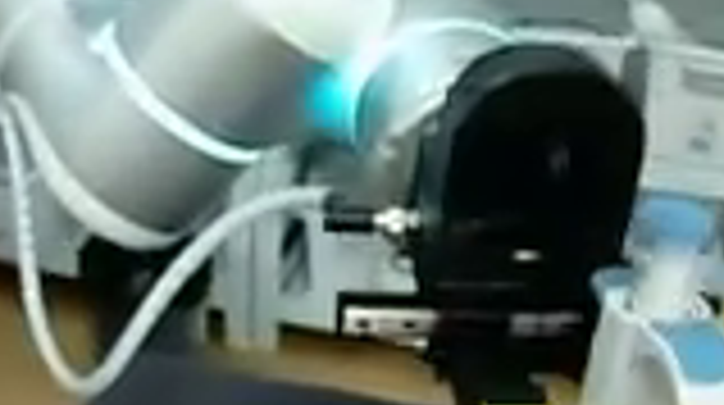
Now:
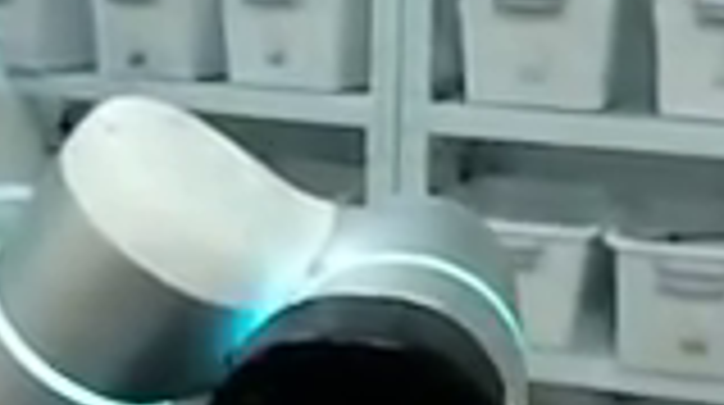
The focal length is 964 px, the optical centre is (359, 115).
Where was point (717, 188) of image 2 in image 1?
out of view
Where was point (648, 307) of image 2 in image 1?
hidden
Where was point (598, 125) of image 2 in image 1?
out of view
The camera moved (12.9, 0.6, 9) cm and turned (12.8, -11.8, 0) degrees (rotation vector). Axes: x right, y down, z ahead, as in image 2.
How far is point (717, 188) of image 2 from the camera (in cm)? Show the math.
In image 1: out of view, so can't triangulate
Depth by eye ≈ 172.9 cm
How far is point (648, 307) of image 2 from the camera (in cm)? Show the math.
In image 1: hidden, so can't triangulate
Depth by eye ≈ 147.4 cm
